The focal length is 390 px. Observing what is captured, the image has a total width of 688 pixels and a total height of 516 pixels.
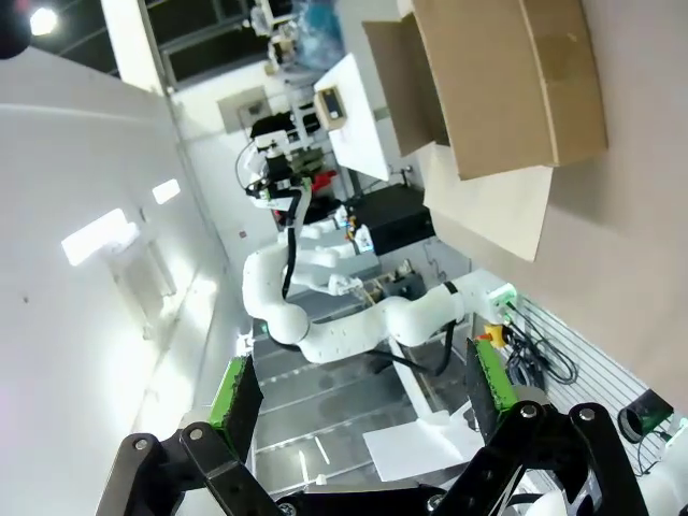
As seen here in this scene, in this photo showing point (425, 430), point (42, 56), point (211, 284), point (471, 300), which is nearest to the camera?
point (471, 300)

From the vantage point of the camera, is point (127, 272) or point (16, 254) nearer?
point (16, 254)

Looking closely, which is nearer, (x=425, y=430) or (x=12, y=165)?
(x=425, y=430)

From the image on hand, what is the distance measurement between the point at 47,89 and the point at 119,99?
1.67 meters

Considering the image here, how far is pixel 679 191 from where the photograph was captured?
1.051 feet

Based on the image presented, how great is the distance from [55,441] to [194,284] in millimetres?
3263

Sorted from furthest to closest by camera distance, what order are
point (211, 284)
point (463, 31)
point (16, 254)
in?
point (211, 284) → point (16, 254) → point (463, 31)

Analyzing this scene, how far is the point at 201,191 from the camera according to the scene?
6.30 m

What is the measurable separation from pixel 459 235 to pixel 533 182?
57.6 cm

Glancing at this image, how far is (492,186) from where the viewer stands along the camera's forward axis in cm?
53.3

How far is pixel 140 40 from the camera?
4577 mm

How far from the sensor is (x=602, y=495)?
0.209ft

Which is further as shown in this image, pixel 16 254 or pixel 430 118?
pixel 16 254

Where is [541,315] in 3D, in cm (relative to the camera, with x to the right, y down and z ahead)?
(53.7, 13.5, 97.6)

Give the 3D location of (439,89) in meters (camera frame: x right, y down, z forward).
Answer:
(0.095, -0.176, 0.358)

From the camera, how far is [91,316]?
7.388 ft

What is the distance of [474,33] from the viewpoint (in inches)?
13.31

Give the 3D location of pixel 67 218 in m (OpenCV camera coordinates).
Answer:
(-1.926, -0.330, 2.239)

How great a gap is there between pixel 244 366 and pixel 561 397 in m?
1.13

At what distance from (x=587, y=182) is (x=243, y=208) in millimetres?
6372

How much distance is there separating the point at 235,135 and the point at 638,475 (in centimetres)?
663.7

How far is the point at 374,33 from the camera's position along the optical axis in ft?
1.91

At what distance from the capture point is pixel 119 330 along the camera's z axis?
257.8cm
